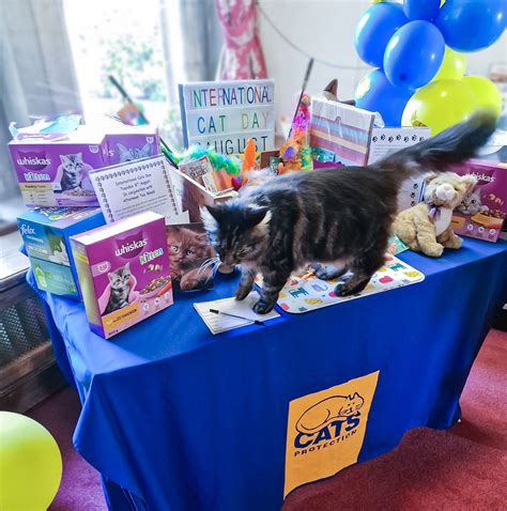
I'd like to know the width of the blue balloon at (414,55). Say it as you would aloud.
twenty-two centimetres
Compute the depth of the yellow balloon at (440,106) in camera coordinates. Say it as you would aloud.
one hundred ninety-two centimetres
